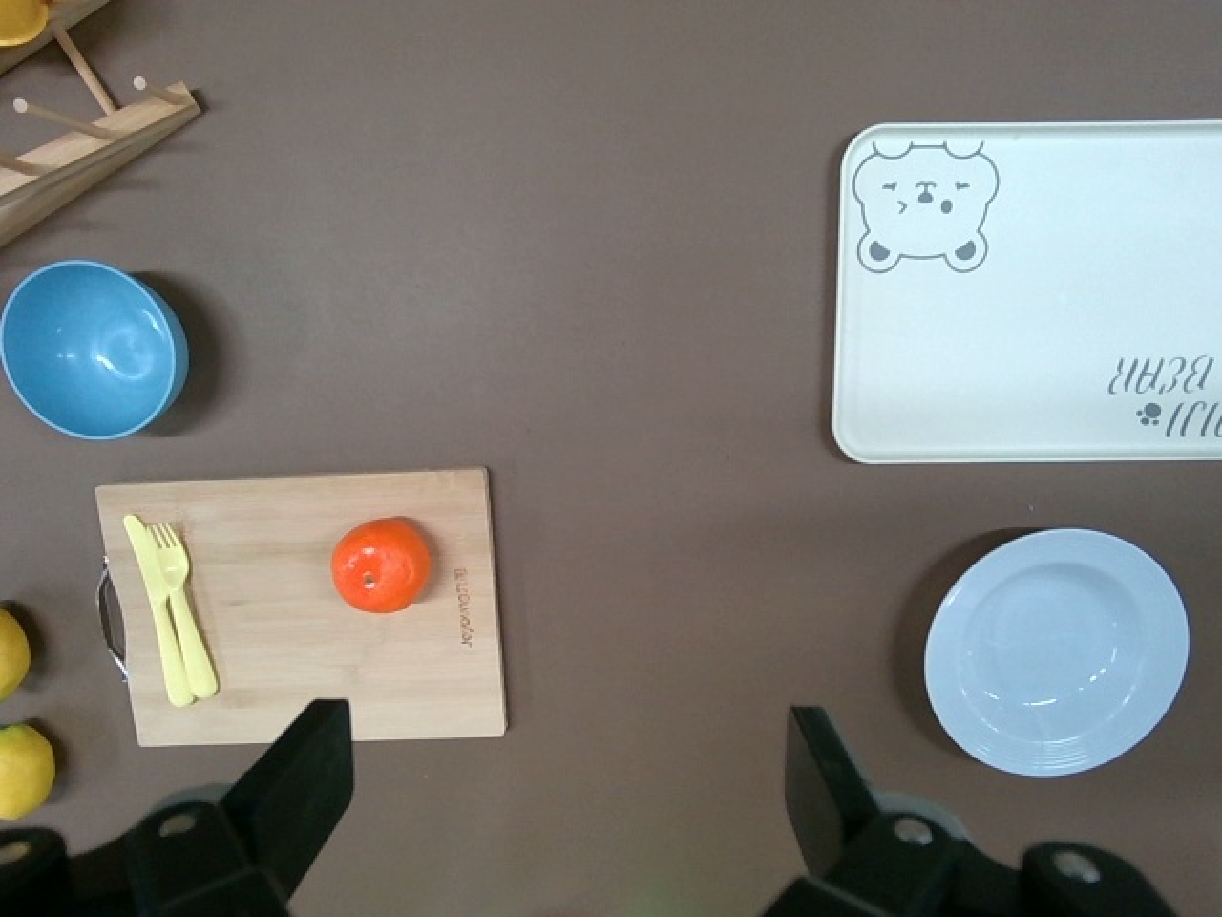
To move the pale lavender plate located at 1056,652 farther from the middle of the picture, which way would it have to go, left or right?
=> right
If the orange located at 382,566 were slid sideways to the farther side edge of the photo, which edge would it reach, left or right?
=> right
